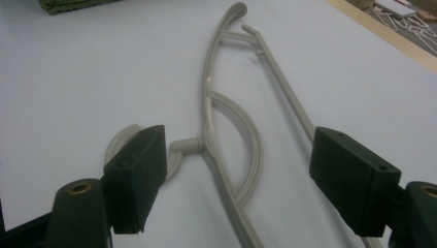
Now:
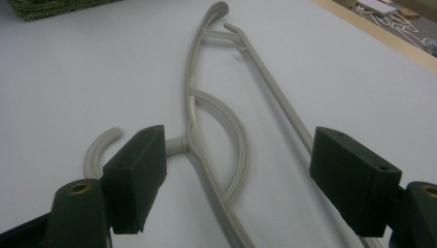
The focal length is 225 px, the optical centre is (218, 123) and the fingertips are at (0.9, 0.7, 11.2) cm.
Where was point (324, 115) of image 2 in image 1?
[334, 118]
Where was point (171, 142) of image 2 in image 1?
[187, 141]
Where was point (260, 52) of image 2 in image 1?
[276, 55]
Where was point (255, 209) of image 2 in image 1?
[265, 211]
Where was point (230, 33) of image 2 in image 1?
[247, 35]
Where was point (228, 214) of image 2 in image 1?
[241, 215]
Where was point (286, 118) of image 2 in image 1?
[297, 121]
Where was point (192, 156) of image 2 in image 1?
[207, 156]
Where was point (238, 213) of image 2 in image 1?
[250, 214]
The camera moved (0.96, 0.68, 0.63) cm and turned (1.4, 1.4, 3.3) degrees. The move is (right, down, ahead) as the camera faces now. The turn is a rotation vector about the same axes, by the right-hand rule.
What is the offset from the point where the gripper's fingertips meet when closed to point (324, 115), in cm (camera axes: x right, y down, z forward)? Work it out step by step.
Same point in image 1: (334, 118)
Lens distortion: small
With the camera's turn undone = (334, 118) rotated by (-1.4, -1.4, -3.3) degrees = (327, 117)
Shift in x = 327 - 324 = 3 px, too small to triangulate
Depth by eye ≈ 24.0 cm
Right of the camera = (x - centre x) · depth / focal length = (324 - 218) · 24.0 / 225 = 11.3 cm
Down from the camera = (y - centre y) · depth / focal length = (115 - 123) · 24.0 / 225 = -0.9 cm
From the fingertips = (right, down, depth) - fingertips = (11.3, -0.9, 24.0) - (0.9, 0.7, 11.2) = (10.4, -1.6, 12.8) cm
Between the fingers? no
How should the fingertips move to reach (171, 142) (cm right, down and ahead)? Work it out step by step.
Same point in image 1: (187, 141)
Lens distortion: small
With the camera's turn undone = (187, 141) rotated by (-1.4, -1.4, -3.3) degrees = (183, 149)
Shift in x = 183 - 171 = 12 px
Pixels from centre = 183 - 218 = -35 px
Depth = (focal length · move right - pixels from centre · move ahead) / shift = (225 · 0.96 - (-35) · 0.63) / 12 = (216 - (-22.05)) / 12 = 238.05 / 12 = 19.8 cm
Right of the camera = (x - centre x) · depth / focal length = (171 - 218) · 19.8 / 225 = -4.1 cm
Down from the camera = (y - centre y) · depth / focal length = (142 - 123) · 19.8 / 225 = 1.7 cm
From the fingertips = (right, down, depth) - fingertips = (-4.1, 1.7, 19.8) - (0.9, 0.7, 11.2) = (-5.0, 1.0, 8.6) cm
Between the fingers? no
